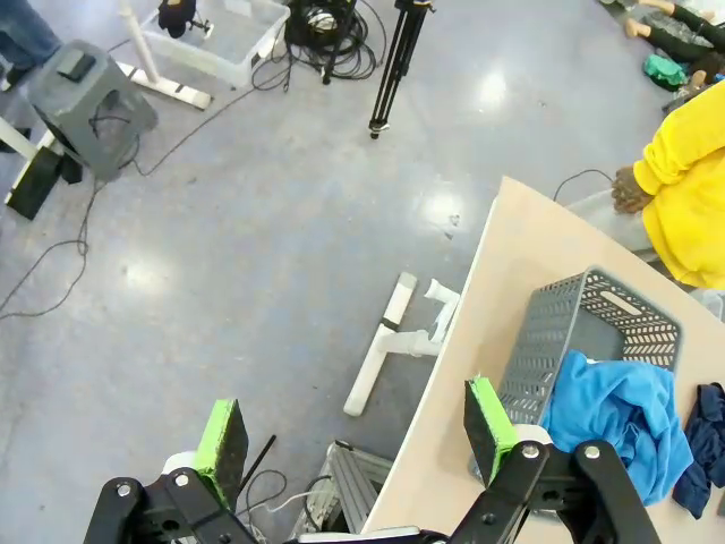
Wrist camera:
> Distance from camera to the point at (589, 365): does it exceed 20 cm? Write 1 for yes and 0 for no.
1
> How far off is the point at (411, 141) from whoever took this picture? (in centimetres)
151.5
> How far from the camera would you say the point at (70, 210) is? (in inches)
50.4
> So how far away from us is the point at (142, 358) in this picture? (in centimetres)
125.3
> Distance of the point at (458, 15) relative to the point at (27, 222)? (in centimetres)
213.8
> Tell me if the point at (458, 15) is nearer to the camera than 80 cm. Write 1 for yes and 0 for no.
0
